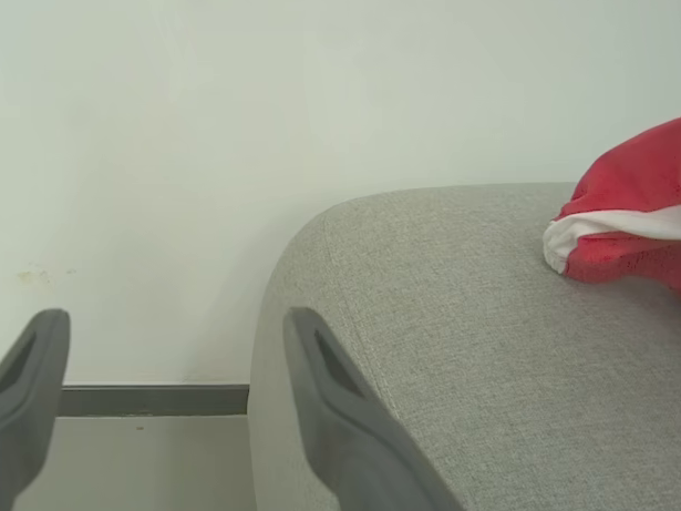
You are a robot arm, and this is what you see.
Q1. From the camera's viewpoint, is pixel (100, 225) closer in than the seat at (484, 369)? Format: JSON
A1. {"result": false}

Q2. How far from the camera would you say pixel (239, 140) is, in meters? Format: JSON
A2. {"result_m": 0.486}

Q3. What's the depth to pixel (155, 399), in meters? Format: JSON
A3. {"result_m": 0.625}

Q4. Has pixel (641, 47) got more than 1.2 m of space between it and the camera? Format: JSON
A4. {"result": false}

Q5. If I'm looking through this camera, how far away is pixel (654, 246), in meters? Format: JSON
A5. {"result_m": 0.299}

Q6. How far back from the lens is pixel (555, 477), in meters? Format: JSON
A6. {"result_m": 0.228}

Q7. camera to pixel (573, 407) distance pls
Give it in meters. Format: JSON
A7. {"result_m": 0.257}

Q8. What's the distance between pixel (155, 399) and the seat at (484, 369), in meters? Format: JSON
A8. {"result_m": 0.468}

